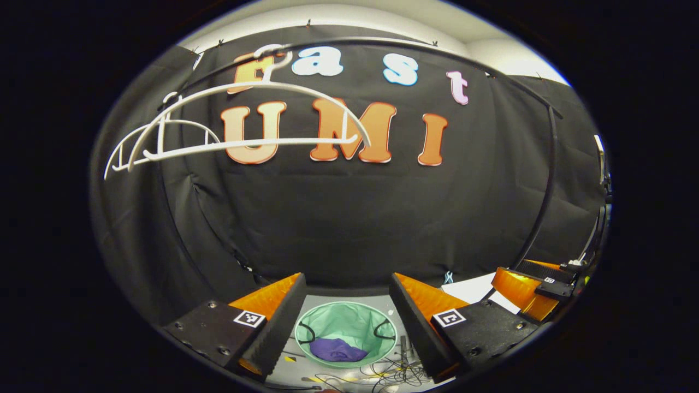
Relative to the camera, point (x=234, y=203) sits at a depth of 75.6 centimetres.
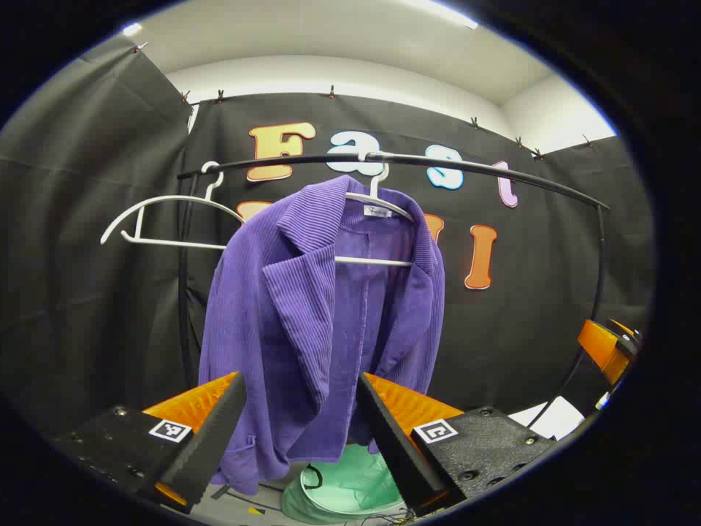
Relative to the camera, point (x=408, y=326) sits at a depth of 34.0 centimetres.
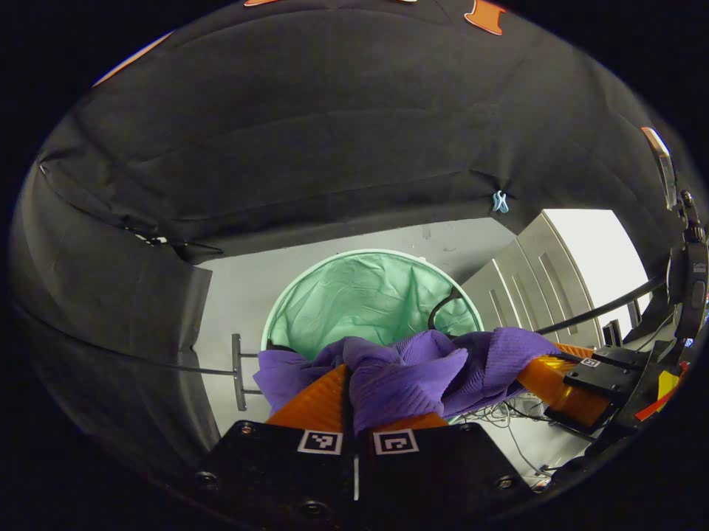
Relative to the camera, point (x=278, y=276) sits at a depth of 89.3 centimetres.
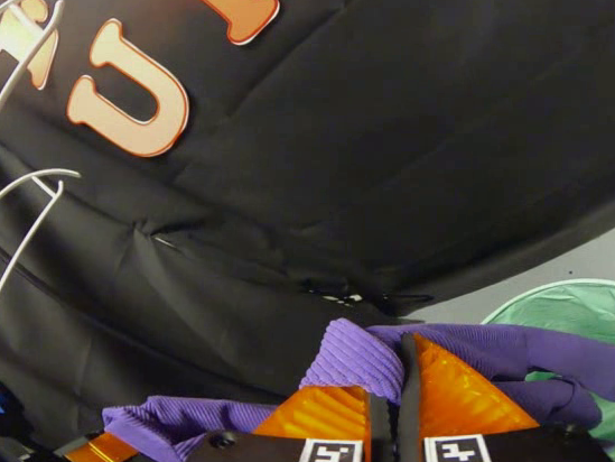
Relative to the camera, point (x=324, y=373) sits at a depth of 12.3 centimetres.
